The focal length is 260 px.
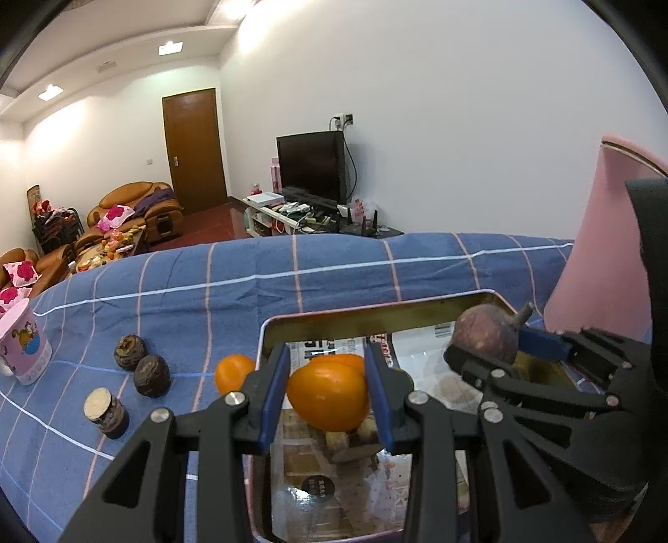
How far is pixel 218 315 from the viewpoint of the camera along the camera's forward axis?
0.222 meters

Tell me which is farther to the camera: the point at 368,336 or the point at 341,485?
the point at 368,336

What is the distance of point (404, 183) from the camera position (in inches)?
47.23

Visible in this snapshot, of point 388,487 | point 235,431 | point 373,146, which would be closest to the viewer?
point 235,431

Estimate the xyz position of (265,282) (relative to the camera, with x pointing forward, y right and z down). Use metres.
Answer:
(0.231, -0.056, -0.003)

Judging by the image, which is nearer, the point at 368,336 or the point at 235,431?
the point at 235,431

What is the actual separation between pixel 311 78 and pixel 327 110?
1.160 feet

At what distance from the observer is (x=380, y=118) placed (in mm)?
1142

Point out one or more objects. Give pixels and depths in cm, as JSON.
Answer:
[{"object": "orange fruit", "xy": [330, 397], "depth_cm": 10.3}, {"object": "blue checked tabletop", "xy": [209, 293], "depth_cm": 22.8}, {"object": "open tin", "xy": [267, 330], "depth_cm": 17.6}]

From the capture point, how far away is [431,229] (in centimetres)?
116.5

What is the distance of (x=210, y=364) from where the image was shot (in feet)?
0.656

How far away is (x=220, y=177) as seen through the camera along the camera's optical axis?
12.305 ft

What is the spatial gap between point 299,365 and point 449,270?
167mm

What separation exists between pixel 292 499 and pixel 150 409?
13.5 cm

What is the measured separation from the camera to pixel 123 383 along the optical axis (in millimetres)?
172

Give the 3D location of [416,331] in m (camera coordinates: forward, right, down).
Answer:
(0.212, 0.079, 0.040)

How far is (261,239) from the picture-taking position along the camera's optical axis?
10.15 inches

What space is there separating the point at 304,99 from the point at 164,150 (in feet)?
9.231
